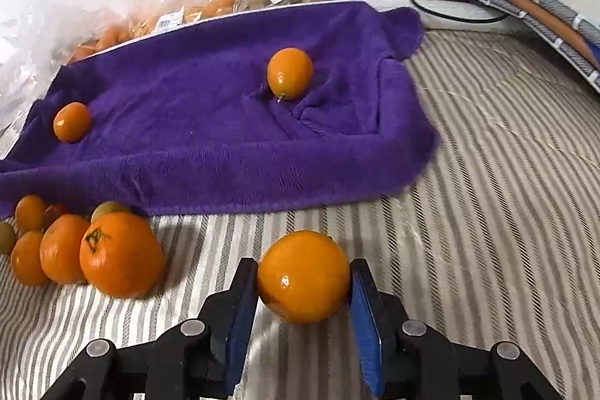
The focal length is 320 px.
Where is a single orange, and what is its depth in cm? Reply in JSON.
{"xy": [303, 283], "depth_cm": 9.9}
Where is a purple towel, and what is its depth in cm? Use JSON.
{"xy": [220, 124], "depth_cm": 21.2}
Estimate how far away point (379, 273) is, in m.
0.131
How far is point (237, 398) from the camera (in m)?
0.103
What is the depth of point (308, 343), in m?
0.115
